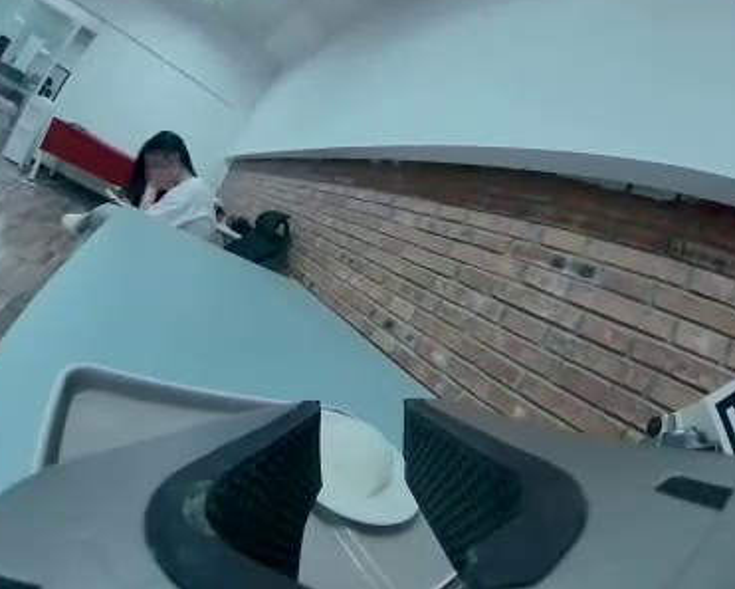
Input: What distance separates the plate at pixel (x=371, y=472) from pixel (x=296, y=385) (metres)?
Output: Roughly 0.201 metres.
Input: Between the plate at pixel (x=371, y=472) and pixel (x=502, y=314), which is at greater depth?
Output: My answer is pixel (x=502, y=314).
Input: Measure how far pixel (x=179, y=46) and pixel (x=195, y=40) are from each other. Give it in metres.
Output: It's about 0.238 metres.
